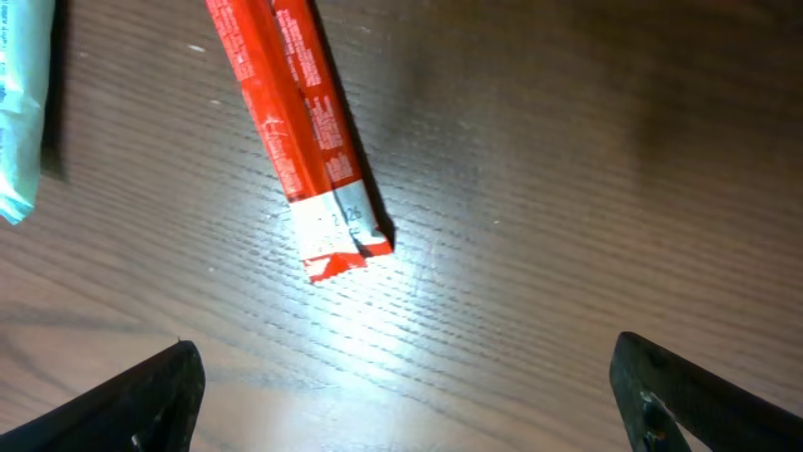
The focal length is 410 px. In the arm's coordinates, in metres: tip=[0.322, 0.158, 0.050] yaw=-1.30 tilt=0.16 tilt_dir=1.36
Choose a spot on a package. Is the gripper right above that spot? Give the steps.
Package: pixel (269, 33)
Spot straight below the gripper: (421, 261)
Gap right in the image ~ -0.045 m
Gap up in the image ~ 0.077 m
Image right, in the arm's axes = (cos(yaw), sin(yaw)) = (cos(-1.30), sin(-1.30)) = (0.267, -0.964)
Image up, in the arm's axes = (-sin(yaw), cos(yaw)) = (0.964, 0.267)
Move = gap right * image right + gap up * image up = -0.045 * (0.267, -0.964) + 0.077 * (0.964, 0.267) = (0.062, 0.064) m
Target = tip + move = (0.322, 0.158) + (0.062, 0.064) = (0.384, 0.222) m
Length of the move = sqrt(0.062**2 + 0.064**2) = 0.089 m
Lined up (within 0.02 m)? 0.089 >= 0.02, so no
